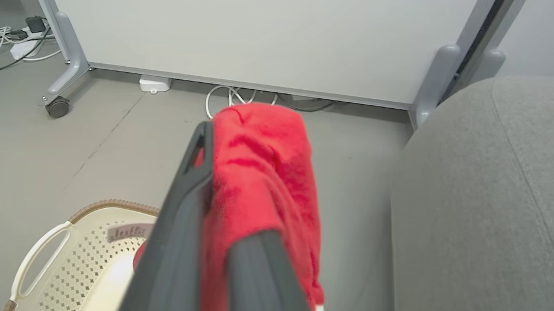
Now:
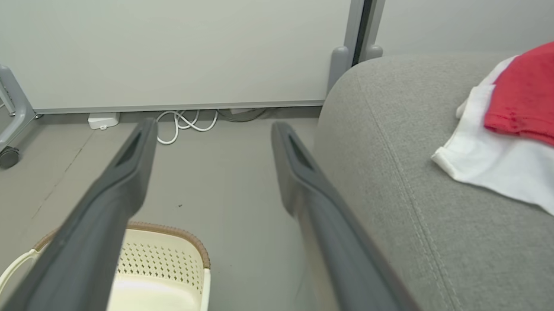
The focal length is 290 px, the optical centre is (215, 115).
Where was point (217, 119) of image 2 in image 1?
[276, 103]
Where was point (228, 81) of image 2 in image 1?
[298, 65]
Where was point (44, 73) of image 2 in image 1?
[101, 26]
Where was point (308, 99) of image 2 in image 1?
[390, 100]
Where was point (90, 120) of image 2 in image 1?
[142, 81]
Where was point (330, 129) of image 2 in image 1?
[438, 159]
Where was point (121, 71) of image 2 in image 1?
[180, 36]
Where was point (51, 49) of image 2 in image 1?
[111, 2]
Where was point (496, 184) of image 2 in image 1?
out of view
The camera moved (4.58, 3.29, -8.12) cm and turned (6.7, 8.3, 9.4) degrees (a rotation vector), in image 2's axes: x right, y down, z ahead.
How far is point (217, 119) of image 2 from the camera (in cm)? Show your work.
In image 1: (276, 103)
Lens distortion: small
Corrected for the turn = (276, 103) rotated by (-6.7, -8.3, -9.4) degrees = (233, 131)
Parallax in x = 233 − 217 = 16 px
Pixels from centre = 233 − 215 = 18 px
Depth = (focal length × move right − pixels from centre × move ahead) ÷ parallax = (290 × 4.58 − 18 × (-8.12)) ÷ 16 = (1328.2 − (-146.16)) ÷ 16 = 1474.36 ÷ 16 = 92.1 cm
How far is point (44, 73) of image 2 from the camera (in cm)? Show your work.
In image 1: (101, 26)
Lens distortion: small
Corrected for the turn = (101, 26) rotated by (-6.7, -8.3, -9.4) degrees = (42, 81)
Parallax in y = 81 − 73 = 8 px, too small to triangulate
Estimated depth ≈ 85.2 cm
